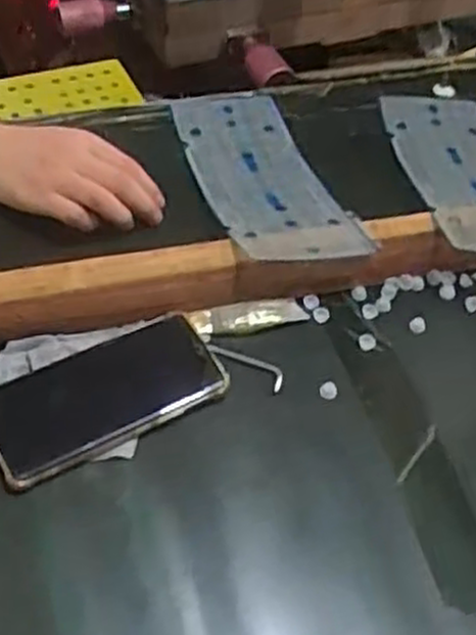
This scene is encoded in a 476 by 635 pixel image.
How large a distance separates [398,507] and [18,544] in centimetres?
23.8

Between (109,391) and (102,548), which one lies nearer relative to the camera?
(102,548)

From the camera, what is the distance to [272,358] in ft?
1.95

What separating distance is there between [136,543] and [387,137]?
447mm

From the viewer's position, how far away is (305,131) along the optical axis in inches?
30.34

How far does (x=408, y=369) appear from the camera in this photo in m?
0.61

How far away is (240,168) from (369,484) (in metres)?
0.31

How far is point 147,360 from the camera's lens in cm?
57.5

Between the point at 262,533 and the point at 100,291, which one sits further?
the point at 100,291

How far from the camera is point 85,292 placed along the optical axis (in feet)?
1.93

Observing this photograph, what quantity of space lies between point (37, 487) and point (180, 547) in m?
0.10

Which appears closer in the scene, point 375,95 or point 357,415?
point 357,415

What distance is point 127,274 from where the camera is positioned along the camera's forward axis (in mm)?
596

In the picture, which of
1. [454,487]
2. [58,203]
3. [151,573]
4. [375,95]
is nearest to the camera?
[151,573]

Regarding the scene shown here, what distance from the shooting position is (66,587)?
0.48 meters

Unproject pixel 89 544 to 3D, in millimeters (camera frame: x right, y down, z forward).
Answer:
(-89, 135, 500)

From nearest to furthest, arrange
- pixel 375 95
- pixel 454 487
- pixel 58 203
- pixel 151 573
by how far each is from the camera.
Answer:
pixel 151 573, pixel 454 487, pixel 58 203, pixel 375 95

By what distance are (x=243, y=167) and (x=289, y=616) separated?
39.1 centimetres

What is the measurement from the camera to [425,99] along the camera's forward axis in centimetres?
81.0

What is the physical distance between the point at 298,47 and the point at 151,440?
567 mm

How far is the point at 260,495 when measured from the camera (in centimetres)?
54.0

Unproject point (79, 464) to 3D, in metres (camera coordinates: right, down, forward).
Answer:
(-0.102, 0.094, 0.534)

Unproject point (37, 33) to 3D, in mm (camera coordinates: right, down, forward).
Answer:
(-315, -444, 1245)
